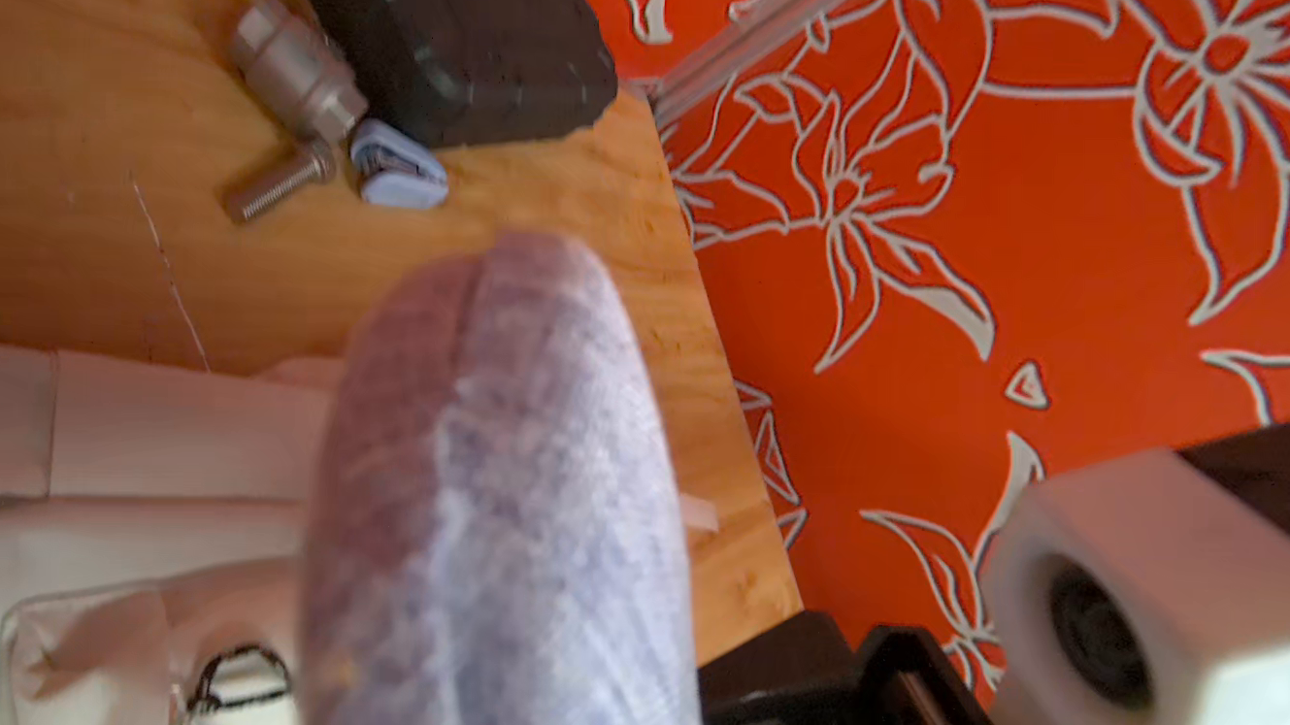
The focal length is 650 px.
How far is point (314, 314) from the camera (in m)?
0.347
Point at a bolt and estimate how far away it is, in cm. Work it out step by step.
Pixel: (307, 168)
Edges: (225, 207), (332, 153)
Size in pixels = √((332 − 225)² + (207 − 153)²) = 120 px
Real size ≈ 6.4 cm
Depth = focal length × real size ÷ size in pixels = 650 × 6.4 ÷ 120 = 34.7 cm
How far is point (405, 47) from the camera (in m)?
0.369
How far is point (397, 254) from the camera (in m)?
0.403
